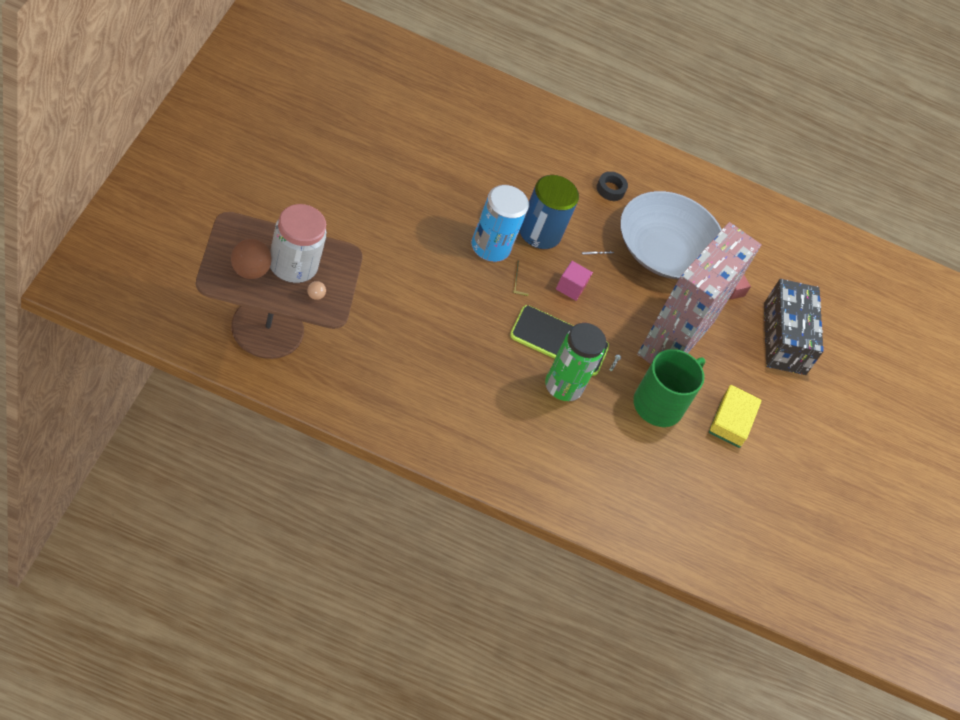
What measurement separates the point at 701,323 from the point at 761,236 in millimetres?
391

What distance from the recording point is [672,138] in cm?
420.2

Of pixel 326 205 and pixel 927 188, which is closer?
pixel 326 205

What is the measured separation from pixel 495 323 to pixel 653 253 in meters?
0.334

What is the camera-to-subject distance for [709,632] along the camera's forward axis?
11.077 feet

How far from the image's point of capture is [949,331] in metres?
2.720

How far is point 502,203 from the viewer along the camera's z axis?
2.477 metres

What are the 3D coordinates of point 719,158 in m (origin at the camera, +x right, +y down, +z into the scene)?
(0.638, -0.537, 4.201)

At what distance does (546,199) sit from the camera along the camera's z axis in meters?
2.520

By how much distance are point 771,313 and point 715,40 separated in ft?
6.717

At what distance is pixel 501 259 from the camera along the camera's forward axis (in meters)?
2.563

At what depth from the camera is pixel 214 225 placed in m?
2.277

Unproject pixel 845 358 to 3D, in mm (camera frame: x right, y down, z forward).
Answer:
(609, -2, 2628)

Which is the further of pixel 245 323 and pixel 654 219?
pixel 654 219

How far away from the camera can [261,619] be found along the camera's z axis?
3150 millimetres

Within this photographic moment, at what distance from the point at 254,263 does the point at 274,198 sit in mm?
358

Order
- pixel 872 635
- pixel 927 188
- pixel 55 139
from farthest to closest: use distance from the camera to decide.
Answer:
1. pixel 927 188
2. pixel 872 635
3. pixel 55 139
